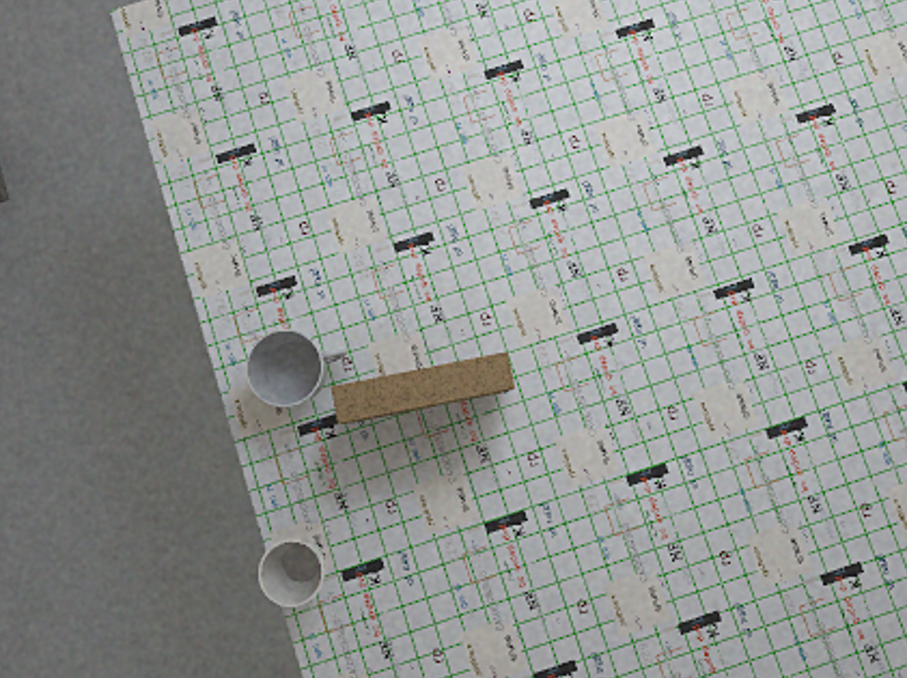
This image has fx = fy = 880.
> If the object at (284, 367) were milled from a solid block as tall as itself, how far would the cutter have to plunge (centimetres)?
Roughly 8.1 cm
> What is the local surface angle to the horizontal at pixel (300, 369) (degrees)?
Roughly 0°
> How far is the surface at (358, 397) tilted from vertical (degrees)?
Roughly 90°
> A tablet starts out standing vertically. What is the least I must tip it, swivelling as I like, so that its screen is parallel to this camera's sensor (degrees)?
Roughly 85°
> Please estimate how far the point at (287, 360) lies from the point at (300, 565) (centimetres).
Roughly 25.3 cm
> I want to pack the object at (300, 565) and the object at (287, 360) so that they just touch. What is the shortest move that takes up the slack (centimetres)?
Roughly 15.2 cm
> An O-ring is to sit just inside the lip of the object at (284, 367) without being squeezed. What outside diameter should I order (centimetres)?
Roughly 8.7 cm
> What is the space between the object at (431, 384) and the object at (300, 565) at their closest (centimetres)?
Roughly 14.2 cm
